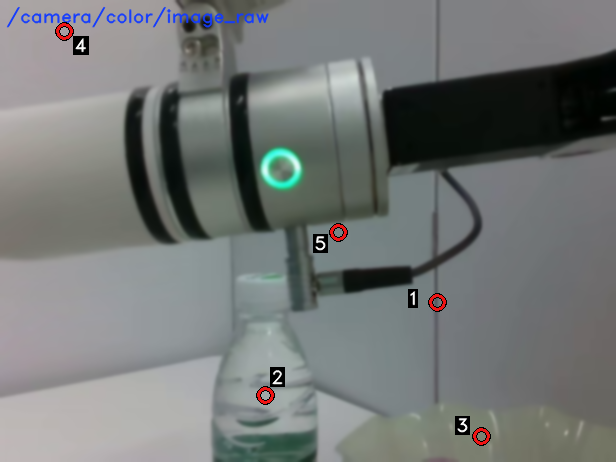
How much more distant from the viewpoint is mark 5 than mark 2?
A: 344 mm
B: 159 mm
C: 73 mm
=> A
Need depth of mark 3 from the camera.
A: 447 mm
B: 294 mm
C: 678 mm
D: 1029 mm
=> A
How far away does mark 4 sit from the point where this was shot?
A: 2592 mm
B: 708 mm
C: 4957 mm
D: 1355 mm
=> B
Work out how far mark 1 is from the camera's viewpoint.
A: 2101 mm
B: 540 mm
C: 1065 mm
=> B
